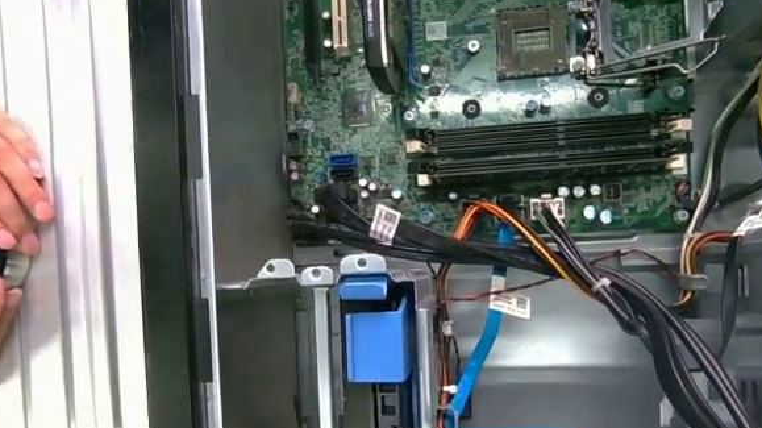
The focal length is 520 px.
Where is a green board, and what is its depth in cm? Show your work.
Location: (466, 5)
Edge pixels: (287, 93), (690, 93)
Size in pixels = 690 − 287 = 403 px
True size ≈ 24.6 cm
Depth = focal length × true size ÷ size in pixels = 520 × 24.6 ÷ 403 = 31.7 cm
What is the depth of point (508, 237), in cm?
28.8
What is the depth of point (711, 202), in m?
0.296
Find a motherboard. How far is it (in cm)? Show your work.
Location: (449, 83)
Edge pixels: (286, 93), (690, 93)
Size in pixels = 690 − 286 = 404 px
True size ≈ 24.8 cm
Depth = focal length × true size ÷ size in pixels = 520 × 24.8 ÷ 404 = 31.9 cm
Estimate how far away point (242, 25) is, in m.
0.273
